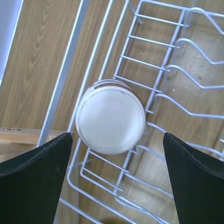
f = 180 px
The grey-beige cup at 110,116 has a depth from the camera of 0.161 m.
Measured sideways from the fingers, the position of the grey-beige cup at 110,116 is 0.006 m left.
